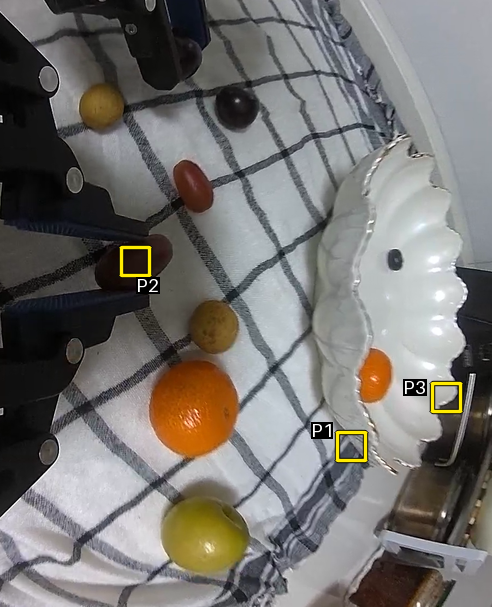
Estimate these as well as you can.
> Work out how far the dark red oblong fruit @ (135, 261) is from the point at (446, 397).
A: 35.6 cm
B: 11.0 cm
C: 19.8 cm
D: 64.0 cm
A
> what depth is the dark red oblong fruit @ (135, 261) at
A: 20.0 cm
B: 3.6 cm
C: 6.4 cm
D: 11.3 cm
D
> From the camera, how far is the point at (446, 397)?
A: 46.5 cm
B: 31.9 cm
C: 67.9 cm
B
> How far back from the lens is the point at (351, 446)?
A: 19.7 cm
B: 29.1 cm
B
